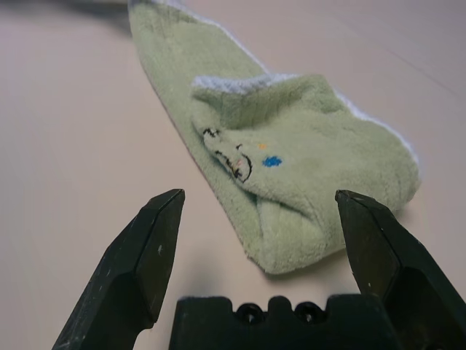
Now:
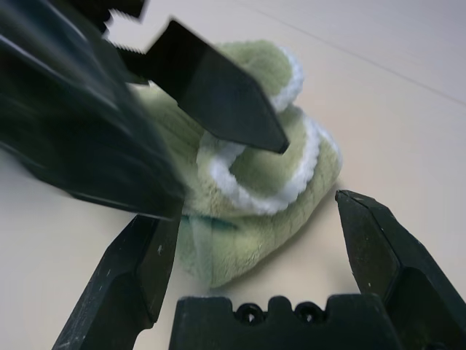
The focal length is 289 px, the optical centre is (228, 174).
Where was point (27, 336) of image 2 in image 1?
hidden
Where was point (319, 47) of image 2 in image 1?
[398, 65]
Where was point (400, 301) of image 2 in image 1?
on the gripper
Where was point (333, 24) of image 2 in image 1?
[416, 43]
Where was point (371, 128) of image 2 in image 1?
[444, 161]
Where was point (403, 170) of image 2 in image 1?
out of view
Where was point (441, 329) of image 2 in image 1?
on the gripper
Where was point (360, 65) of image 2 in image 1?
[439, 93]
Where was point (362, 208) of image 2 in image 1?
on the gripper
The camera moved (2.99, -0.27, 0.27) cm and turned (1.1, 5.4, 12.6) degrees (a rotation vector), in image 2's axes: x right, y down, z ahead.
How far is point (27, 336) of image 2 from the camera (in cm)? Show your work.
In image 1: hidden, so can't triangulate
Depth: about 13.9 cm
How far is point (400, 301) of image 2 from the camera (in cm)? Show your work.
In image 1: it moves with the camera, so can't triangulate
Depth: about 7.9 cm
